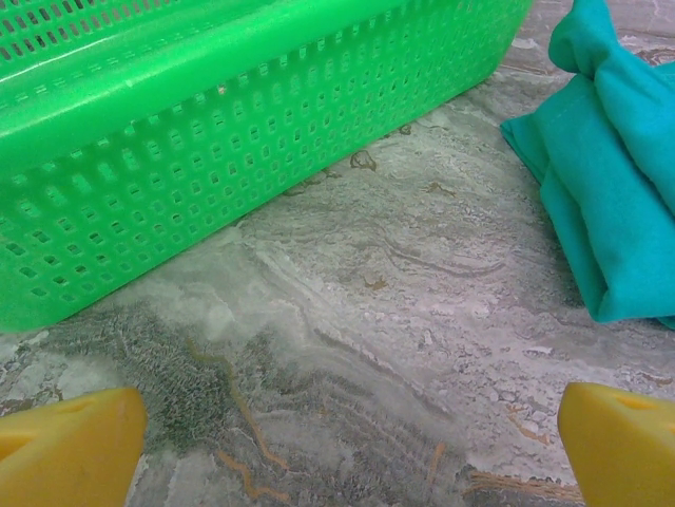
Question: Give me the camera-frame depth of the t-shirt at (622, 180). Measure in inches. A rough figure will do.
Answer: approx. 6 inches

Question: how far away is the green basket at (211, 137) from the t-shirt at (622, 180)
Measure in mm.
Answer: approx. 138 millimeters

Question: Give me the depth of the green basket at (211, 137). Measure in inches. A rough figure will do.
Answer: approx. 5 inches

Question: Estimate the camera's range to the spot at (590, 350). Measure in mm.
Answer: approx. 152 millimeters

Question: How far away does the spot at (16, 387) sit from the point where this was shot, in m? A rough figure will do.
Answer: approx. 0.15 meters

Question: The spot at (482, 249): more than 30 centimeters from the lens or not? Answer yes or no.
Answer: no

